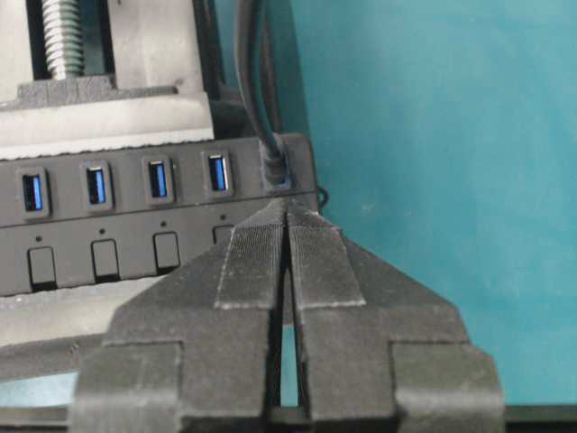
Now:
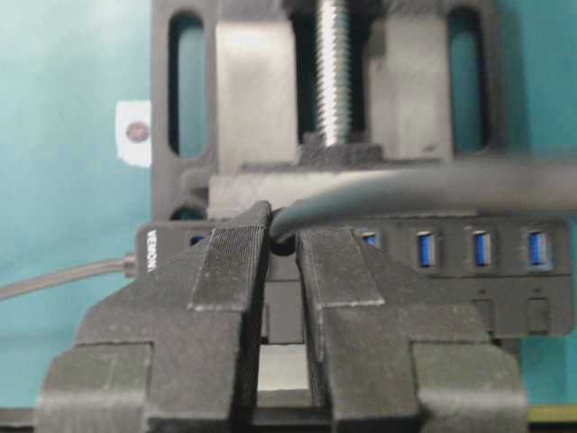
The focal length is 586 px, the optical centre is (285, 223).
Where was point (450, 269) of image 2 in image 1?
[187, 197]
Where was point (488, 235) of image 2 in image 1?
[224, 159]
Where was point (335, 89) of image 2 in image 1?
[60, 23]
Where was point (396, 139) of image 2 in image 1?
[141, 75]
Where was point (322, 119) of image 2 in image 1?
[48, 56]
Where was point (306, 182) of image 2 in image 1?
[23, 120]
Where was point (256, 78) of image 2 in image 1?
out of view
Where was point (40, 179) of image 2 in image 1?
out of view
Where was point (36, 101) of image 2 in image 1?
out of view
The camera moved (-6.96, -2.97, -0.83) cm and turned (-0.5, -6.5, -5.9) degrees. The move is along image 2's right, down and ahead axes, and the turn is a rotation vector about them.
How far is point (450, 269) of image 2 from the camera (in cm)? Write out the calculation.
Match in image 1: (187, 197)
Lens distortion: small
Corrected for the turn = (187, 197) rotated by (0.5, 6.5, 5.9) degrees = (258, 186)
Parallax in x = 258 − 450 = -192 px
Pixels from centre = 258 − 285 = -27 px
Depth = (focal length × move right − pixels from centre × move ahead) / parallax = (586 × (-6.96) − (-27) × (-0.83)) / (-192) = (-4078.56 − 22.41) / (-192) = -4100.97 / (-192) = 21.4 cm
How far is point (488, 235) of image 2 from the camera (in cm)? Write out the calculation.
Match in image 1: (224, 159)
Lens distortion: small
Corrected for the turn = (224, 159) rotated by (0.5, 6.5, 5.9) degrees = (298, 152)
Parallax in x = 298 − 488 = -190 px
Pixels from centre = 298 − 285 = 13 px
Depth = (focal length × move right − pixels from centre × move ahead) / parallax = (586 × (-6.96) − 13 × (-0.83)) / (-190) = (-4078.56 − (-10.79)) / (-190) = -4067.77 / (-190) = 21.4 cm
